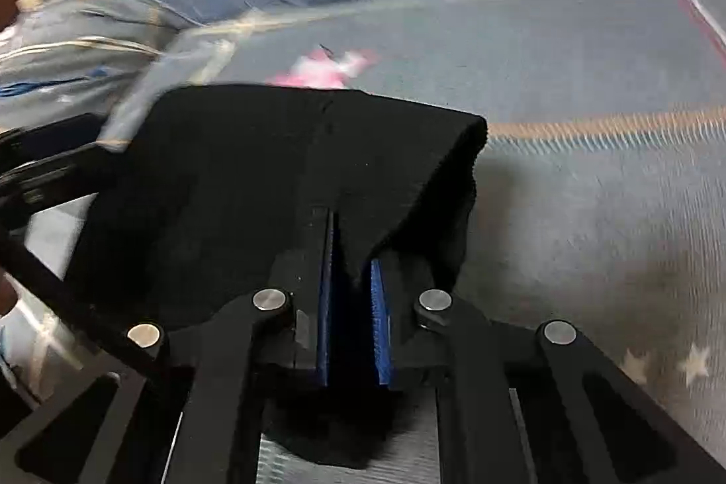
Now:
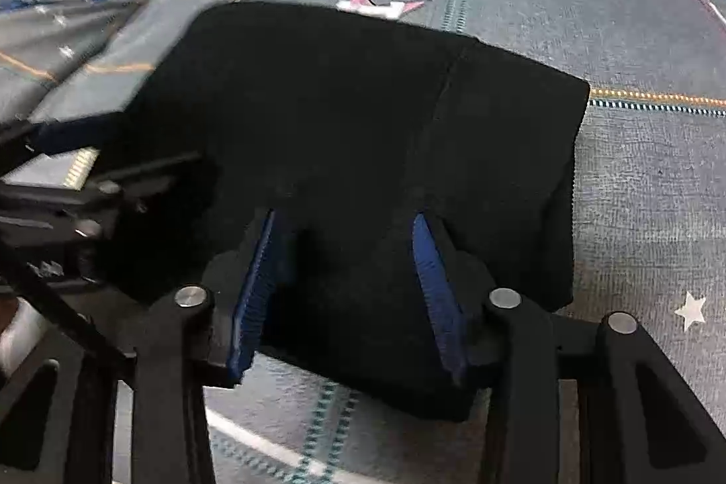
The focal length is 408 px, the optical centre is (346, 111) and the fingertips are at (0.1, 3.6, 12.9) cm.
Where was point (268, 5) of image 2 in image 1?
[208, 88]
